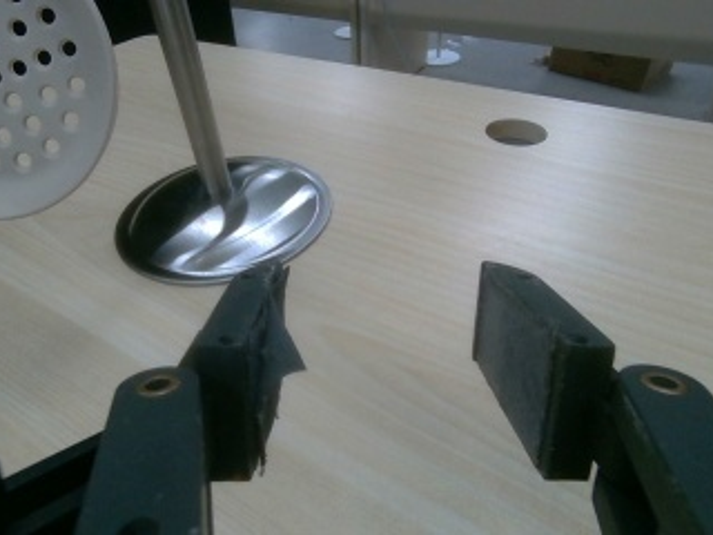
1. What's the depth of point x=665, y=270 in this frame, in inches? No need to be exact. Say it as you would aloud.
eleven inches
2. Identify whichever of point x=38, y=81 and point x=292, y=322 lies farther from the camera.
point x=292, y=322
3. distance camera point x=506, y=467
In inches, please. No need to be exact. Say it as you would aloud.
eight inches
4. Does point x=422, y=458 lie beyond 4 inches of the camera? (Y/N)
Y
